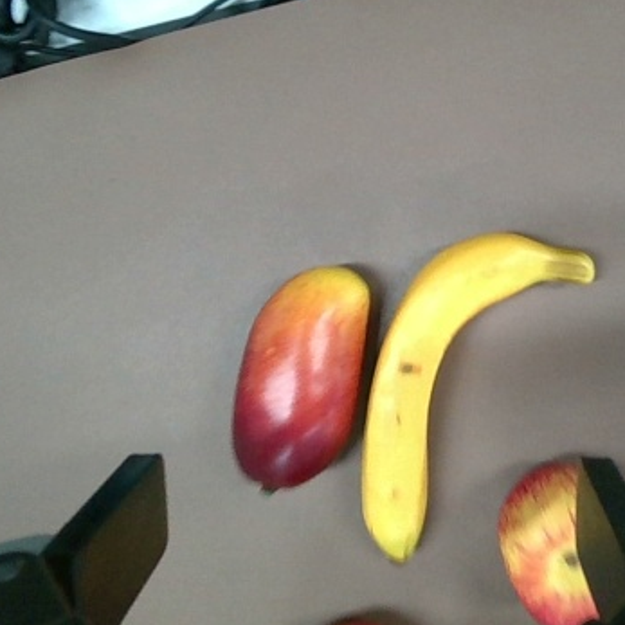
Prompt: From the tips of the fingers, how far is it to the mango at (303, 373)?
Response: 19.1 cm.

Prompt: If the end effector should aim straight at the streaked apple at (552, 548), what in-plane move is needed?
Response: Right 7.3 cm; down 9.7 cm.

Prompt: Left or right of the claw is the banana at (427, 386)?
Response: Right.

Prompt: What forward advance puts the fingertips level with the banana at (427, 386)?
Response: 19.2 cm.

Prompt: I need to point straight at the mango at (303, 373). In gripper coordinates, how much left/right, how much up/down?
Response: Left 4.6 cm; down 2.6 cm.

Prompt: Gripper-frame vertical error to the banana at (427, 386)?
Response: Down 3.5 cm.

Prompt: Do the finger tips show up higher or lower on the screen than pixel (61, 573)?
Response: Higher.

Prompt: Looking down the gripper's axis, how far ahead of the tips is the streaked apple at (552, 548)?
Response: 14.7 cm.

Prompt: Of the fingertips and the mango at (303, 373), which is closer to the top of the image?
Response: The mango at (303, 373).

